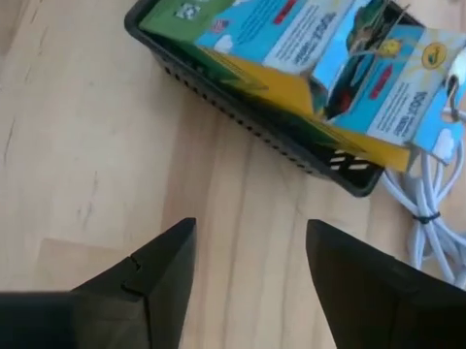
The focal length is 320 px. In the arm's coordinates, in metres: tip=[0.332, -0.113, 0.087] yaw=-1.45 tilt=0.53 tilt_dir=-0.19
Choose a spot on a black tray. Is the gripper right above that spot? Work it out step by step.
Black tray: at (325, 163)
Where the gripper would land: (216, 226)
Offset right in the picture ~ 0.054 m
Offset up in the picture ~ 0.035 m
Picture right, in the arm's axes = (cos(yaw), sin(yaw)) = (cos(-1.45), sin(-1.45)) = (0.121, -0.993)
Picture up, in the arm's axes = (-sin(yaw), cos(yaw)) = (0.993, 0.121)
Move = offset right * picture right + offset up * picture up = 0.054 * (0.121, -0.993) + 0.035 * (0.993, 0.121) = (0.041, -0.049) m
Goal = tip + move = (0.332, -0.113) + (0.041, -0.049) = (0.373, -0.162) m
Distance to move = sqrt(0.041**2 + (-0.049)**2) = 0.064 m
Lined up (within 0.02 m)? 0.064 >= 0.02, so no
